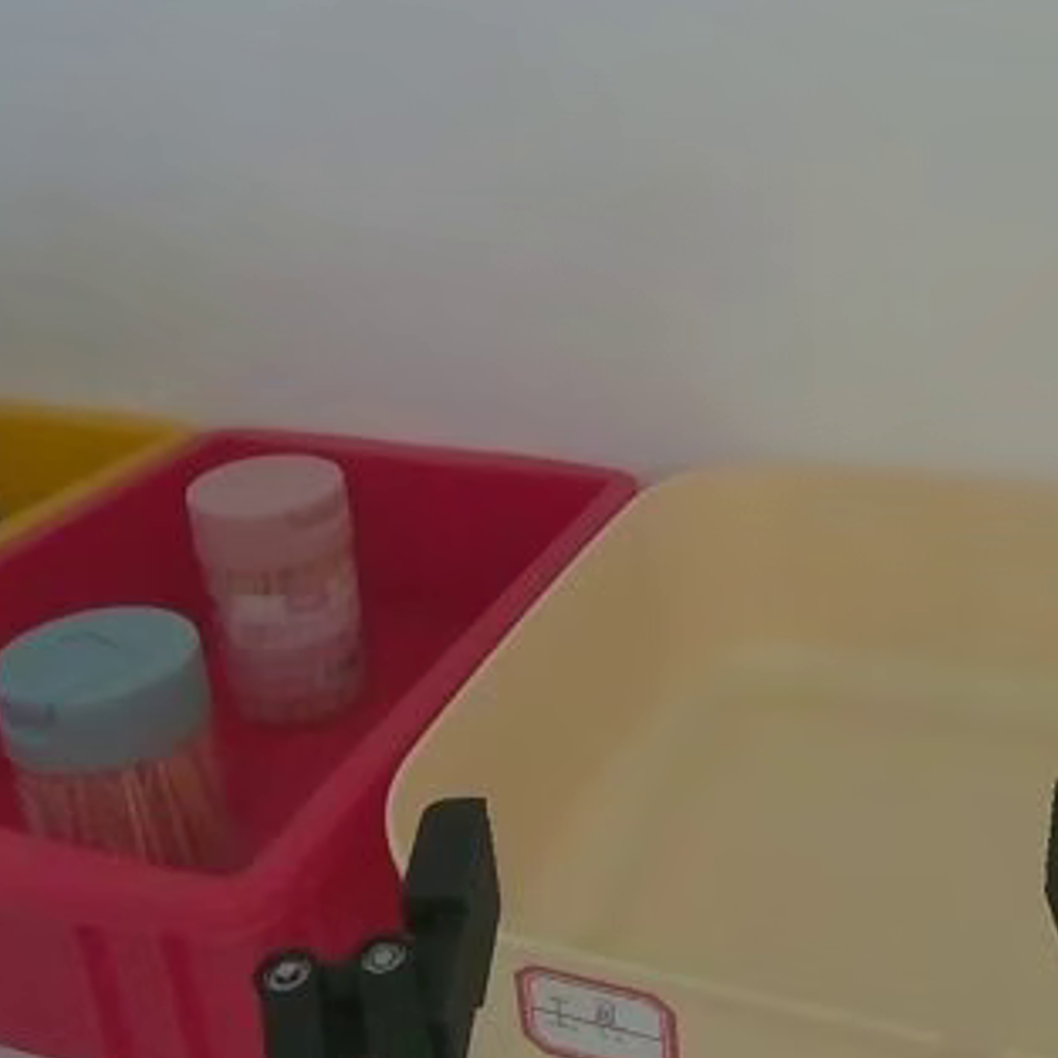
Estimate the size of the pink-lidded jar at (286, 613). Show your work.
True size: about 8.9 cm
Opposite edges: (260, 456), (304, 719)
Size in the image = sqrt((304 - 260)^2 + (719 - 456)^2) = 267 px
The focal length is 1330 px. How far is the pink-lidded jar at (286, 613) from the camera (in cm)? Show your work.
Distance from the camera = focal length * true size / size in the image = 1330 * 8.9 / 267 = 44.3 cm
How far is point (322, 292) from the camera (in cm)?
49.8
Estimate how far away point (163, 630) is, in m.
0.342
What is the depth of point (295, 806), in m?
0.413
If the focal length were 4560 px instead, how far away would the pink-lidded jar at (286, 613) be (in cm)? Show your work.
Distance from the camera = focal length * true size / size in the image = 4560 * 8.9 / 267 = 152.0 cm
